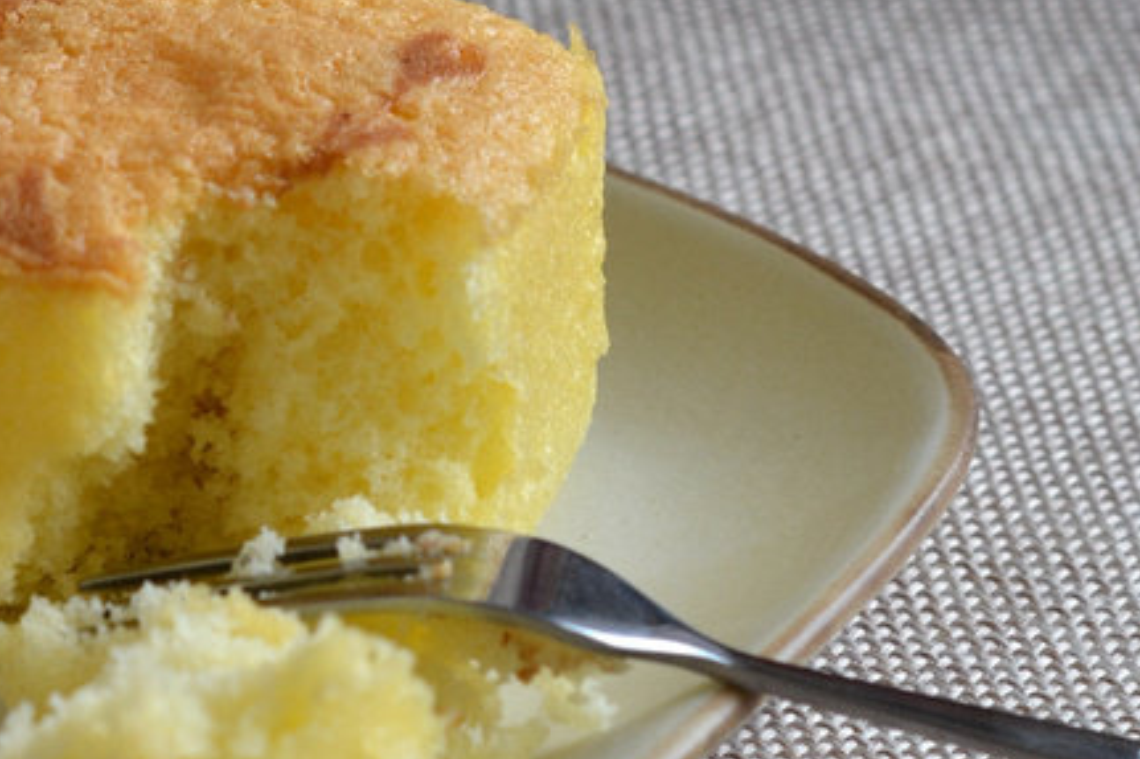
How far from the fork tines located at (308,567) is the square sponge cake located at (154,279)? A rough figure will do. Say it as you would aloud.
One inch.
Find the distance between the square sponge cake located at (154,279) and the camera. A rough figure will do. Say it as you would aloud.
Nineteen inches.
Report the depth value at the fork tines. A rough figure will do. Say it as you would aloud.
Nineteen inches.
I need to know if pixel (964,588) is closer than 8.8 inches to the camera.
No.
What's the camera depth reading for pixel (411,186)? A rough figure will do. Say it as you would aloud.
Nineteen inches.
